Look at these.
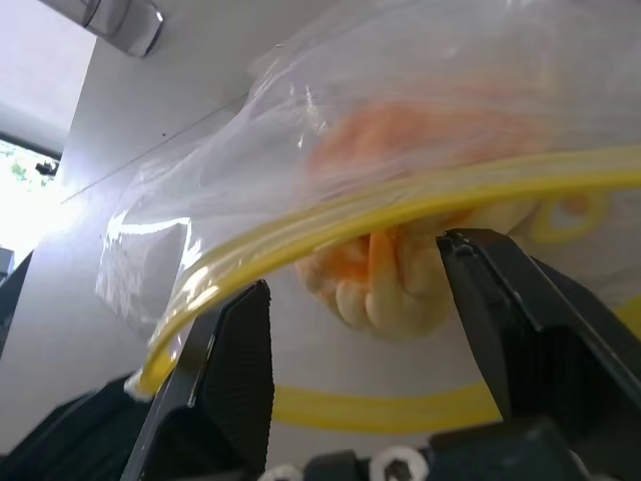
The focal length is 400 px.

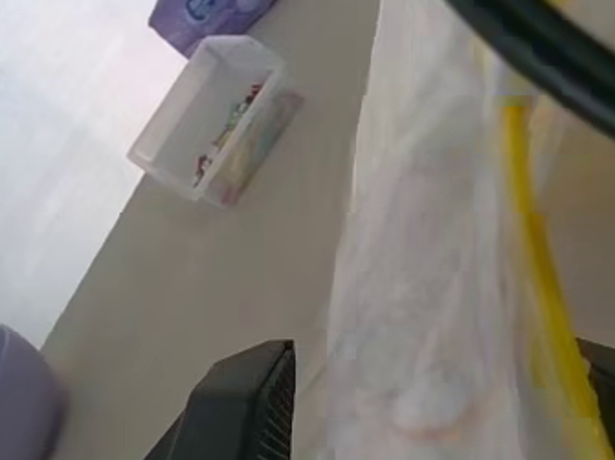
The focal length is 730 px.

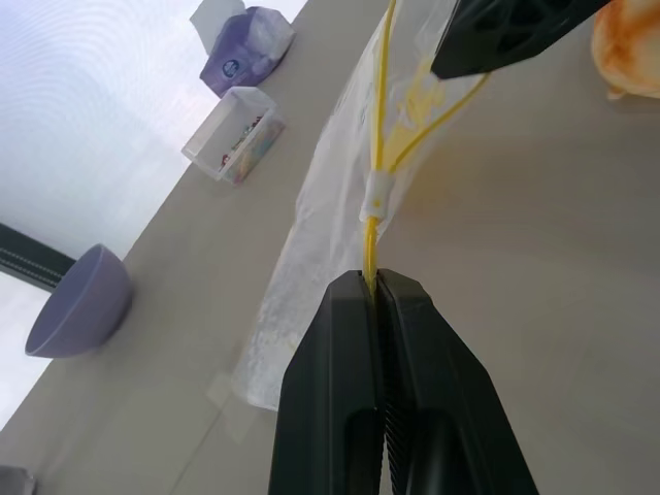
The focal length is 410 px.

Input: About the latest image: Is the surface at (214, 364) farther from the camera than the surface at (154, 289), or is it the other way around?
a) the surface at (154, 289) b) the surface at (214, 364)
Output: a)
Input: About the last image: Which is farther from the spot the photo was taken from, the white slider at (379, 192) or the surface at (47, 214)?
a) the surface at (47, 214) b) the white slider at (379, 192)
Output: a)
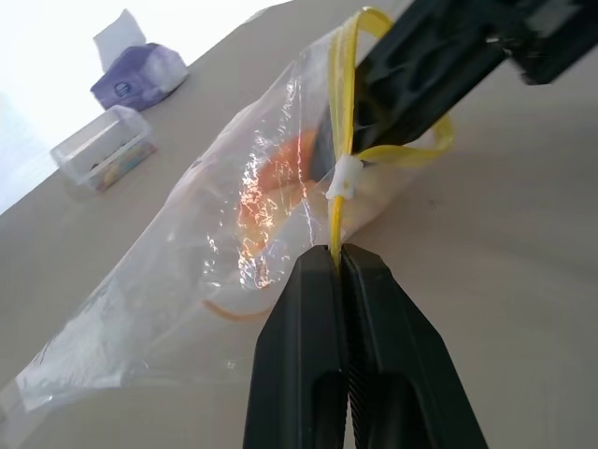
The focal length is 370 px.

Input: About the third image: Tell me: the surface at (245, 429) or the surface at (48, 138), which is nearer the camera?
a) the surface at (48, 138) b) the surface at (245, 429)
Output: b)
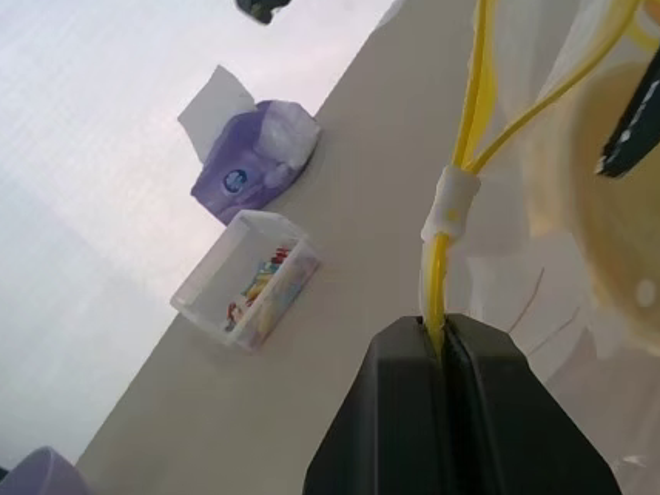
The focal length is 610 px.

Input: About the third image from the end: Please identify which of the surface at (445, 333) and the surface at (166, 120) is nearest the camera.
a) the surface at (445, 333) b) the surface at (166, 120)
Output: a)
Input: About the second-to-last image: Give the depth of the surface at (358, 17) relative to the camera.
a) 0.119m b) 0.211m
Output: a)
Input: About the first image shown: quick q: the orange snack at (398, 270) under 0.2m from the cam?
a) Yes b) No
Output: a)
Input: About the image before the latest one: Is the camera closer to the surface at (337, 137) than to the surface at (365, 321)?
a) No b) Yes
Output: a)
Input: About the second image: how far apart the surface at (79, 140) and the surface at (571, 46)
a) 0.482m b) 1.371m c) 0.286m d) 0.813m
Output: d)
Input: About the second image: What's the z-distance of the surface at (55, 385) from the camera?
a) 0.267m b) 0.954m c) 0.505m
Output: c)
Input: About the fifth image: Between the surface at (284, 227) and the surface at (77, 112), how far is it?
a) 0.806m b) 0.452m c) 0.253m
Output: b)
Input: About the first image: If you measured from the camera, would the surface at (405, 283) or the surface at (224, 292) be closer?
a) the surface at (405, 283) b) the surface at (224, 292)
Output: b)
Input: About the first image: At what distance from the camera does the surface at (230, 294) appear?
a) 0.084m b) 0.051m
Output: a)
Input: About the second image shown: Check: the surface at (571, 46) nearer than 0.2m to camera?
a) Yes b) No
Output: a)
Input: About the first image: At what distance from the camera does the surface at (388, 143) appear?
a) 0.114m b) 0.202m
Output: a)
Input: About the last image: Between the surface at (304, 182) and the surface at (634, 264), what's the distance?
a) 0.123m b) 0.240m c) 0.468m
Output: c)
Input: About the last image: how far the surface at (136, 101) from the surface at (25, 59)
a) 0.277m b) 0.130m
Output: b)
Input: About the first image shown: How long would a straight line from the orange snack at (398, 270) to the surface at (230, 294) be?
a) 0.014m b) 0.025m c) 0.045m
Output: c)
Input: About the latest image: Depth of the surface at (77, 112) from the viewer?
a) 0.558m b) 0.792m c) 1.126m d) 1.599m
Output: b)
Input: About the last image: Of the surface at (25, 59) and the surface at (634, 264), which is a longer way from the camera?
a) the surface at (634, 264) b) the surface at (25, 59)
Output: b)
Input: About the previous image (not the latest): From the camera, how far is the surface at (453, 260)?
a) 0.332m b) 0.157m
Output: b)
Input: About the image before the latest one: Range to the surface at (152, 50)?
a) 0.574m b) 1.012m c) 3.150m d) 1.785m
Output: a)
